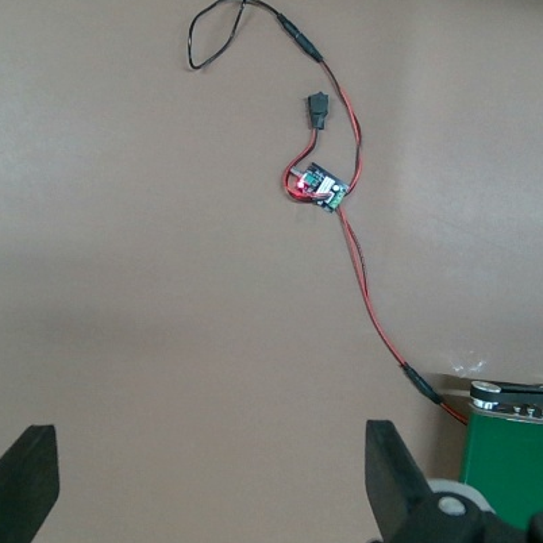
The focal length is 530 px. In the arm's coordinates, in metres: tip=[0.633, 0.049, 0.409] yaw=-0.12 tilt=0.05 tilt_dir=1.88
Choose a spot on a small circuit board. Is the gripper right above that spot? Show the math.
Small circuit board: pixel (316, 183)
Spot straight below the gripper: (246, 276)
Gap right in the image ≈ 0.078 m
Gap up in the image ≈ 0.101 m
Image right, in the arm's axes = (cos(yaw), sin(yaw)) = (cos(-0.12), sin(-0.12)) = (0.993, -0.120)
Image up, in the arm's axes = (-sin(yaw), cos(yaw)) = (0.120, 0.993)
Move = gap right × image right + gap up × image up = 0.078 × (0.993, -0.120) + 0.101 × (0.120, 0.993) = (0.090, 0.091) m
Goal = tip + move = (0.633, 0.049) + (0.090, 0.091) = (0.723, 0.140) m
Distance to move = √(0.090² + 0.091²) = 0.128 m
Lined up (within 0.02 m)? 0.128 ≥ 0.02, so no
